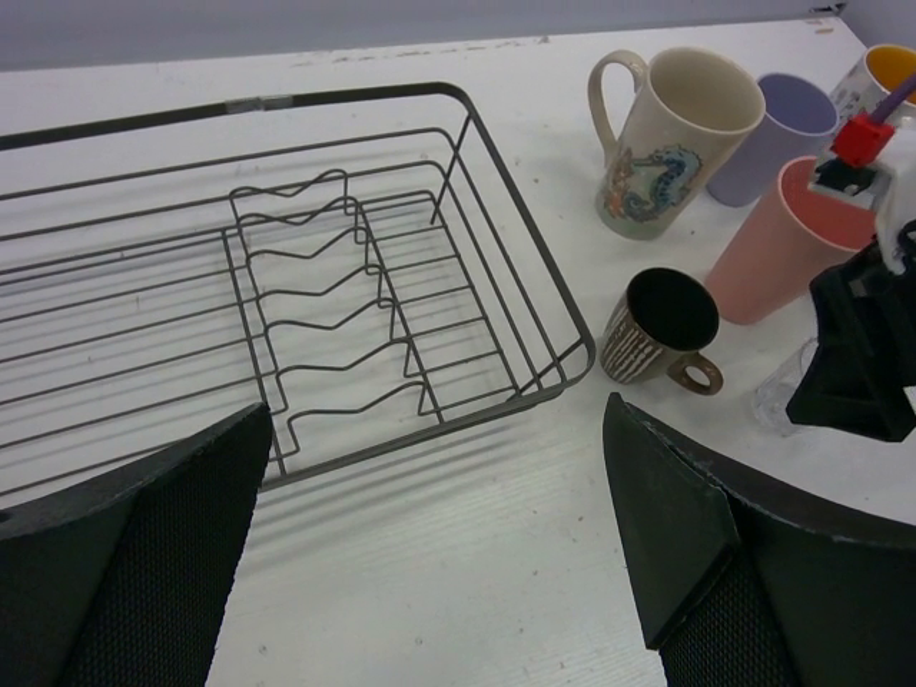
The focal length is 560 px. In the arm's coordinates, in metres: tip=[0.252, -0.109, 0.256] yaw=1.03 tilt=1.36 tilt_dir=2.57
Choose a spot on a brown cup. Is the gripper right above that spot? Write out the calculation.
Brown cup: at (663, 321)
Going straight down, the gripper lands at: (400, 573)
Gap right in the image ≈ 0.187 m
Gap up in the image ≈ 0.174 m
Image right, in the arm's axes = (cos(yaw), sin(yaw)) = (cos(1.03), sin(1.03)) = (0.515, 0.857)
Image up, in the arm's axes = (-sin(yaw), cos(yaw)) = (-0.857, 0.515)
Move = gap right × image right + gap up × image up = 0.187 × (0.515, 0.857) + 0.174 × (-0.857, 0.515) = (-0.053, 0.250) m
Goal = tip + move = (0.252, -0.109) + (-0.053, 0.250) = (0.199, 0.141) m
Distance to move = √((-0.053)² + 0.250²) = 0.256 m
Lined up (within 0.02 m)? 0.256 ≥ 0.02, so no
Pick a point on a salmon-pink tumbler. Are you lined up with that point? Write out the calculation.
Salmon-pink tumbler: at (799, 232)
Going straight down, the gripper lands at: (400, 573)
Gap right in the image ≈ 0.254 m
Gap up in the image ≈ 0.202 m
Image right, in the arm's axes = (cos(yaw), sin(yaw)) = (cos(1.03), sin(1.03)) = (0.515, 0.857)
Image up, in the arm's axes = (-sin(yaw), cos(yaw)) = (-0.857, 0.515)
Move = gap right × image right + gap up × image up = 0.254 × (0.515, 0.857) + 0.202 × (-0.857, 0.515) = (-0.042, 0.322) m
Goal = tip + move = (0.252, -0.109) + (-0.042, 0.322) = (0.210, 0.213) m
Distance to move = √((-0.042)² + 0.322²) = 0.325 m
Lined up (within 0.02 m)? 0.325 ≥ 0.02, so no
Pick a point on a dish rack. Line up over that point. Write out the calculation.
Dish rack: at (272, 311)
Going straight down, the gripper lands at: (400, 573)
Gap right in the image ≈ -0.109 m
Gap up in the image ≈ 0.188 m
Image right, in the arm's axes = (cos(yaw), sin(yaw)) = (cos(1.03), sin(1.03)) = (0.515, 0.857)
Image up, in the arm's axes = (-sin(yaw), cos(yaw)) = (-0.857, 0.515)
Move = gap right × image right + gap up × image up = -0.109 × (0.515, 0.857) + 0.188 × (-0.857, 0.515) = (-0.217, 0.003) m
Goal = tip + move = (0.252, -0.109) + (-0.217, 0.003) = (0.035, -0.106) m
Distance to move = √((-0.217)² + 0.003²) = 0.217 m
Lined up before moving (within 0.02 m)? 0.217 ≥ 0.02, so no
